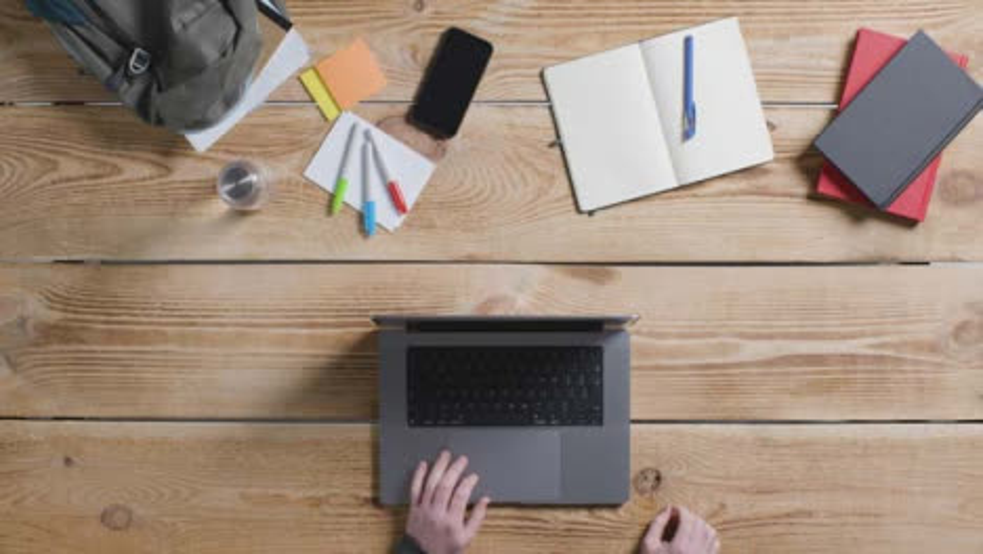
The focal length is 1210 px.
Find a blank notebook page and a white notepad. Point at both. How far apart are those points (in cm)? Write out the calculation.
Blank notebook page: at (610, 129), depth: about 170.0 cm
White notepad: at (650, 116), depth: about 169.9 cm
Gap across the image: about 5.9 cm
Depth gap = 170.0 - 169.9 = 0.1 cm
Distance = sqrt(gap across the image^2 + depth gap^2) = sqrt(5.9^2 + 0.1^2) = 5.9 cm
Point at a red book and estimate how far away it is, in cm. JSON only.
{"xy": [855, 82], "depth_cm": 169.2}
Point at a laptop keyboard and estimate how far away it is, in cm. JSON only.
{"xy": [505, 387], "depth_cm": 170.0}
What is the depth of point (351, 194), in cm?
171.4
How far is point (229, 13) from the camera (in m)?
1.58
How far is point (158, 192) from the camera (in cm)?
172.8
